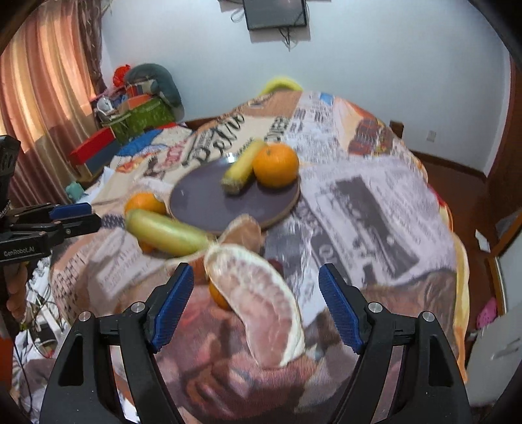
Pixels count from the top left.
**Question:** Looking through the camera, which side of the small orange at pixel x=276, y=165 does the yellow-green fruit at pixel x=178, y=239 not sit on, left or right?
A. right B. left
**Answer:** A

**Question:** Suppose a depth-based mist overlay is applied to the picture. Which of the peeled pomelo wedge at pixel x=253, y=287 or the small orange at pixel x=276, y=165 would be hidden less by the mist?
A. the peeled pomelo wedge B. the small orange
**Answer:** A

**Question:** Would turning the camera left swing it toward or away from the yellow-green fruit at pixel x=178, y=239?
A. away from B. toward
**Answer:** B

